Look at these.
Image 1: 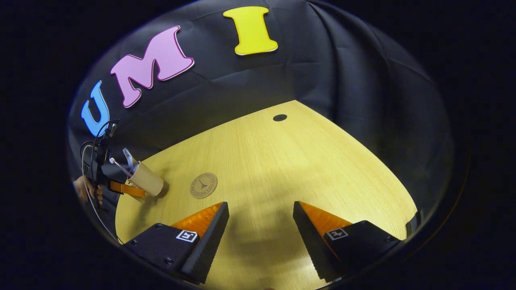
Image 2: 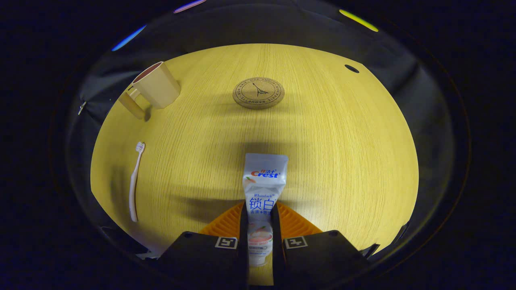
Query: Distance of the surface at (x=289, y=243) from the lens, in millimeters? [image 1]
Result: About 148 mm.
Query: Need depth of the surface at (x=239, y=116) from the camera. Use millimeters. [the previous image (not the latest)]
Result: I'd estimate 575 mm.
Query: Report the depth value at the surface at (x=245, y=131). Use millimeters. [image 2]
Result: 189 mm, roughly.
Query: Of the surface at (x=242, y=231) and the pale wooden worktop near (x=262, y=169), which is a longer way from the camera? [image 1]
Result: The pale wooden worktop near (x=262, y=169) is the more distant one.
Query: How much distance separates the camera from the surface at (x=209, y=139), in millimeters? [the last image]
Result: Looks like 186 mm.
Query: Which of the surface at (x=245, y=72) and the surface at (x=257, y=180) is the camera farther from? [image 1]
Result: It's the surface at (x=245, y=72).
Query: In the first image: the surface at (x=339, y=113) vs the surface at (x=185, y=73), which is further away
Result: The surface at (x=339, y=113) is the farther one.
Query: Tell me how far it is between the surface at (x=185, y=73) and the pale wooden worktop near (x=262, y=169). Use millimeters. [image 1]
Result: The distance is about 465 mm.
